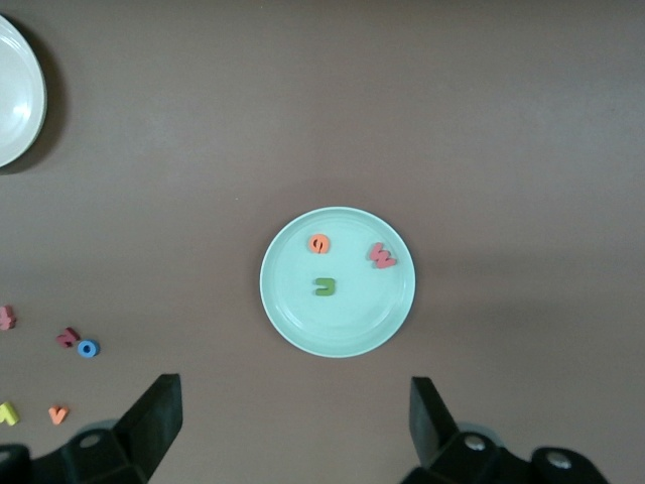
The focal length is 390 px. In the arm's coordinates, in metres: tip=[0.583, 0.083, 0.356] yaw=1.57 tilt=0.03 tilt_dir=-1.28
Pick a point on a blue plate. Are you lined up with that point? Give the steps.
Blue plate: at (344, 323)
Spot straight below the gripper: (321, 255)
Offset right in the picture ≈ 0.028 m
Offset up in the picture ≈ -0.093 m
Picture right, in the arm's axes = (cos(yaw), sin(yaw)) = (cos(1.57), sin(1.57)) = (0.001, 1.000)
Picture up, in the arm's axes = (-sin(yaw), cos(yaw)) = (-1.000, 0.001)
Move = offset right × picture right + offset up × picture up = 0.028 × (0.001, 1.000) + (-0.093) × (-1.000, 0.001) = (0.093, 0.028) m
Target = tip + move = (0.583, 0.083) + (0.093, 0.028) = (0.676, 0.111) m
Length of the move = √(0.093² + 0.028²) = 0.097 m
Lined up (within 0.02 m)? 0.097 ≥ 0.02, so no
